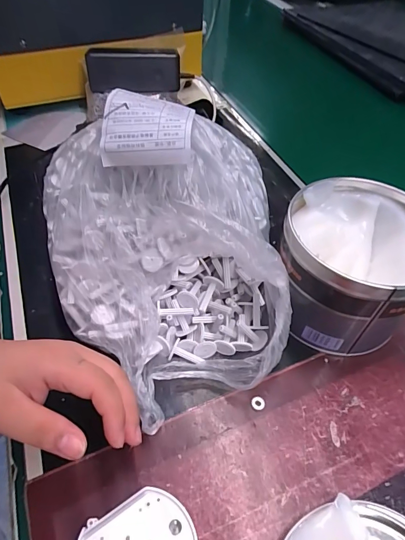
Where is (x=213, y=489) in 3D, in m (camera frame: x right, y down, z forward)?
(0.008, 0.156, 0.253)

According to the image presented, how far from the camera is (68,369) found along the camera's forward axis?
21.9 cm

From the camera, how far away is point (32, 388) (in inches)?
8.70

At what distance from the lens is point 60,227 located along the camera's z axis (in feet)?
1.04

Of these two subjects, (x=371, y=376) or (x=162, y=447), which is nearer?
(x=162, y=447)

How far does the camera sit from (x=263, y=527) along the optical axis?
24.0 centimetres

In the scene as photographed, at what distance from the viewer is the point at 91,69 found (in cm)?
53.0

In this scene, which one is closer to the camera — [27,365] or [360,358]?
[27,365]

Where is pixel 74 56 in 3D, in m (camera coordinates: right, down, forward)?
(-0.192, -0.321, 0.534)

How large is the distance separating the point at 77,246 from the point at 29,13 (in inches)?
22.50

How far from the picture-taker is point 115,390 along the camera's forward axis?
227 mm

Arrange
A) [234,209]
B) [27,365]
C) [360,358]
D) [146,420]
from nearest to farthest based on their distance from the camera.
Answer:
[27,365] < [146,420] < [234,209] < [360,358]

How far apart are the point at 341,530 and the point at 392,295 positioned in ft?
0.51

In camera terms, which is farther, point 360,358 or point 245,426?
point 360,358

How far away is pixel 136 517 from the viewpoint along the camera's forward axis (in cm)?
20.6

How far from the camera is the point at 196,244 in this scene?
306mm

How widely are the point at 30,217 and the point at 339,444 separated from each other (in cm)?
40.2

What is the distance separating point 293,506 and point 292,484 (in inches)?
0.53

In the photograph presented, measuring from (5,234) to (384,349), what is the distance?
42.1 centimetres

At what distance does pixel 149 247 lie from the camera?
1.009 feet

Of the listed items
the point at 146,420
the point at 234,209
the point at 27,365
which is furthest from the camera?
the point at 234,209

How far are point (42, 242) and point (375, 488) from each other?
0.38 meters

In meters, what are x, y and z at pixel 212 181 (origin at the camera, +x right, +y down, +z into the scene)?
(0.008, -0.071, 0.285)
